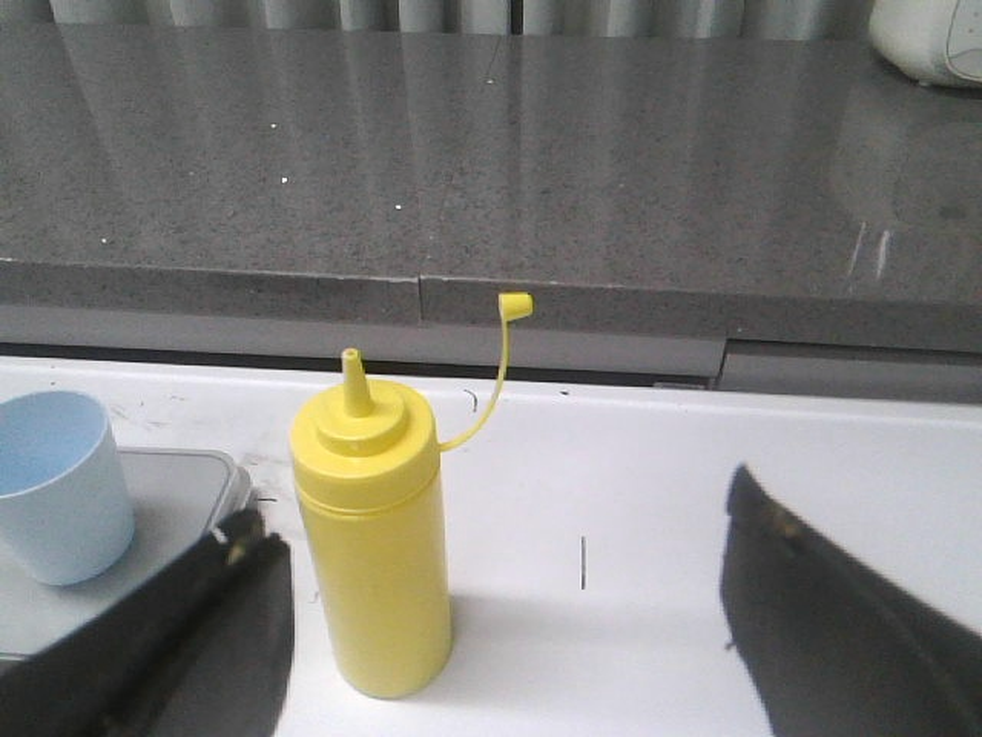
L/R of the cup w.r.t. gripper:
left
the bottle depth from viewpoint:
295 mm
measured depth of the cup:
354 mm
the bottle left or right of hand:
left
